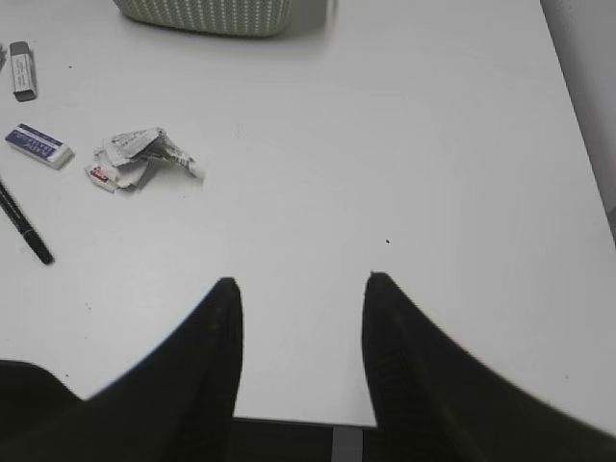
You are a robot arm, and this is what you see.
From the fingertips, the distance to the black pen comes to 30 cm.
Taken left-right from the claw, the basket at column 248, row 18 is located 5 cm to the left.
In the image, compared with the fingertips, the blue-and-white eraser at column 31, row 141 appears higher.
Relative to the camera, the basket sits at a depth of 44 cm.
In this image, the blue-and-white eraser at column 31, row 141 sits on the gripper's left.
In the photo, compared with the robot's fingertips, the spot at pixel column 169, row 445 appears lower.
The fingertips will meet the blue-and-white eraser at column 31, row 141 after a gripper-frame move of 21 cm to the left, 3 cm down and 27 cm forward.
